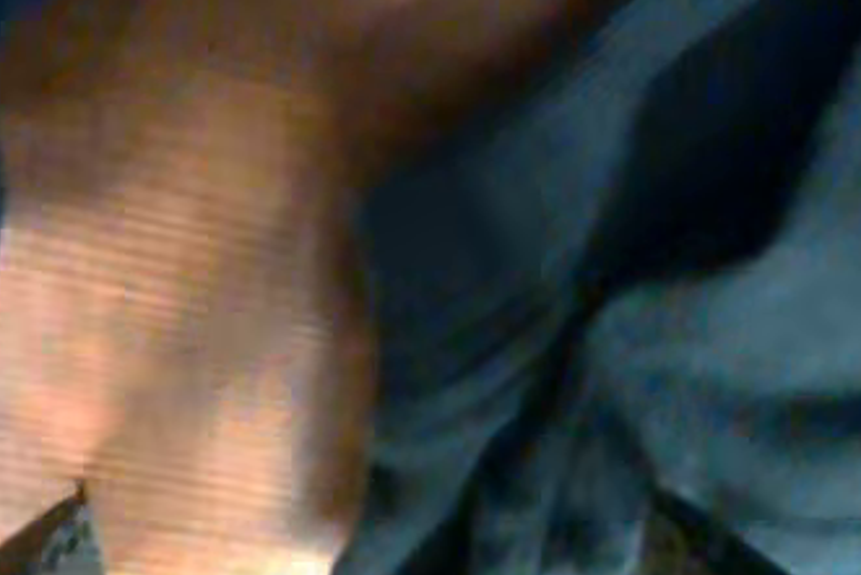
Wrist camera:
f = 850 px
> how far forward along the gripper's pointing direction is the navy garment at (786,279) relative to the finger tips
0.007 m
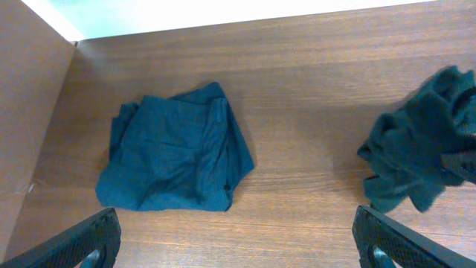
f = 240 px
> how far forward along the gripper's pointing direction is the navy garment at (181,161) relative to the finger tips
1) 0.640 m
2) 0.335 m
2
